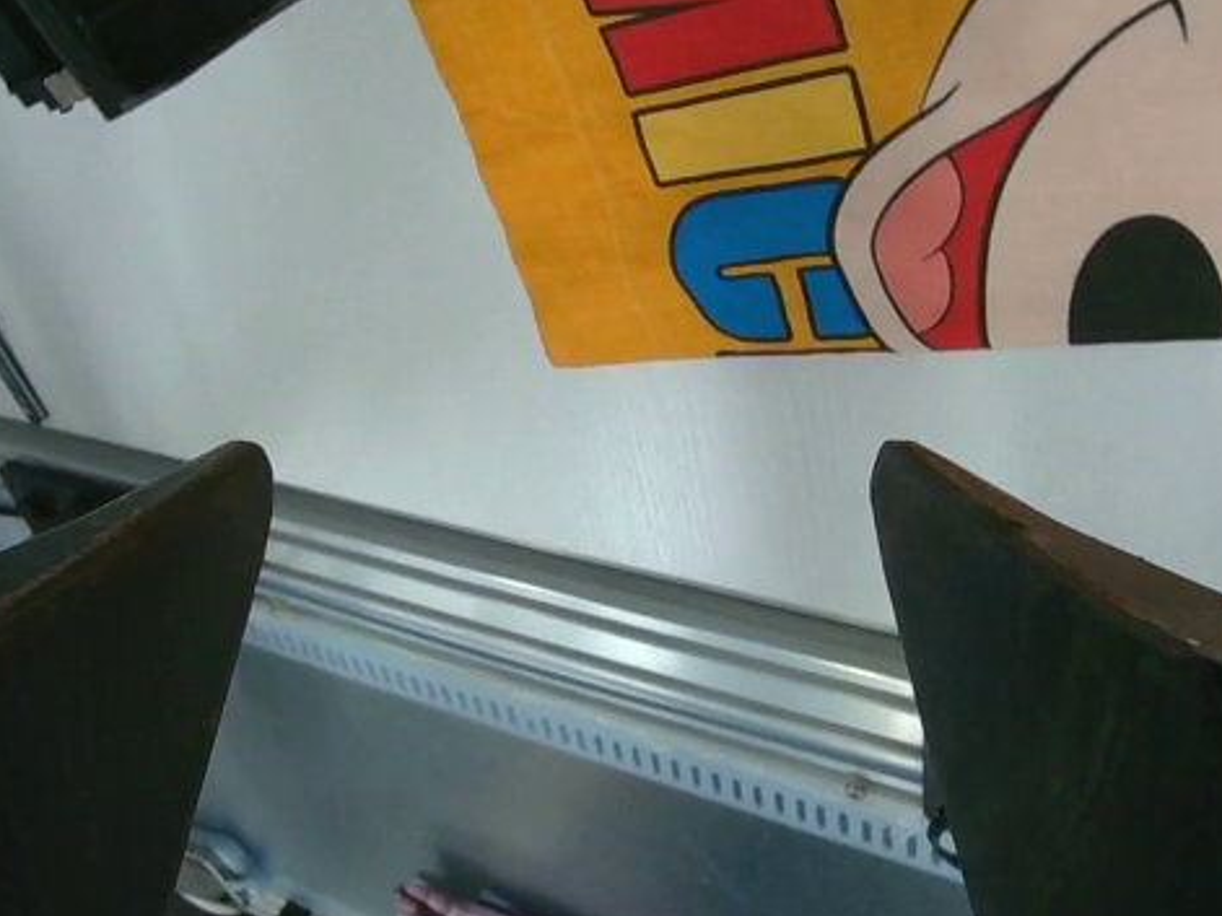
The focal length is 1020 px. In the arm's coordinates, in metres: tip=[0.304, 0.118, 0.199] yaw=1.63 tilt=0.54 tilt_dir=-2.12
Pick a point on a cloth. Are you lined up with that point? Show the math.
Cloth: pixel (880, 14)
Where the gripper would land: (858, 72)
Gap right in the picture ≈ 0.004 m
Gap up in the picture ≈ 0.018 m
Picture right, in the arm's axes = (cos(yaw), sin(yaw)) = (cos(1.63), sin(1.63)) = (-0.059, 0.998)
Picture up, in the arm's axes = (-sin(yaw), cos(yaw)) = (-0.998, -0.059)
Move = gap right · picture right + gap up · picture up = 0.004 · (-0.059, 0.998) + 0.018 · (-0.998, -0.059) = (-0.018, 0.003) m
Goal = tip + move = (0.304, 0.118) + (-0.018, 0.003) = (0.286, 0.121) m
Length of the move = √((-0.018)² + 0.003²) = 0.018 m
Lined up (within 0.02 m)? 0.018 < 0.02, so yes
